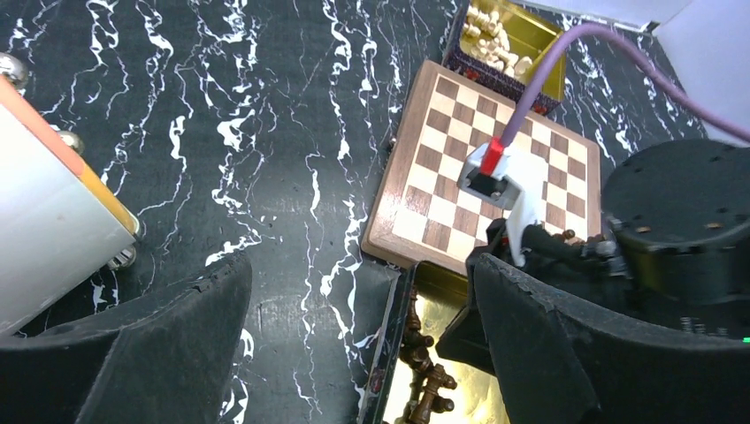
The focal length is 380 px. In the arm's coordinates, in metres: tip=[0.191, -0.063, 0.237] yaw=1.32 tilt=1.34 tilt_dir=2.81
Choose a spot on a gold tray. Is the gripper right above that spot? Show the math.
Gold tray: pixel (439, 283)
Going straight down, the gripper lands at: (286, 338)
Error right in the image ≈ 0.147 m
Error up in the image ≈ 0.058 m
Image right, in the arm's axes = (cos(yaw), sin(yaw)) = (cos(1.32), sin(1.32)) = (0.248, 0.969)
Image up, in the arm's axes = (-sin(yaw), cos(yaw)) = (-0.969, 0.248)
Move = error right · image right + error up · image up = 0.147 · (0.248, 0.969) + 0.058 · (-0.969, 0.248) = (-0.020, 0.157) m
Goal = tip + move = (0.191, -0.063) + (-0.020, 0.157) = (0.171, 0.094) m
Distance to move = √((-0.020)² + 0.157²) = 0.158 m
Lined up (within 0.02 m)? 0.158 ≥ 0.02, so no
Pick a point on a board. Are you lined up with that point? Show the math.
Board: pixel (428, 223)
Going straight down, the gripper lands at: (286, 338)
Error right in the image ≈ 0.135 m
Error up in the image ≈ 0.121 m
Image right, in the arm's axes = (cos(yaw), sin(yaw)) = (cos(1.32), sin(1.32)) = (0.248, 0.969)
Image up, in the arm's axes = (-sin(yaw), cos(yaw)) = (-0.969, 0.248)
Move = error right · image right + error up · image up = 0.135 · (0.248, 0.969) + 0.121 · (-0.969, 0.248) = (-0.084, 0.161) m
Goal = tip + move = (0.191, -0.063) + (-0.084, 0.161) = (0.107, 0.098) m
Distance to move = √((-0.084)² + 0.161²) = 0.182 m
Lined up (within 0.02 m)? 0.182 ≥ 0.02, so no
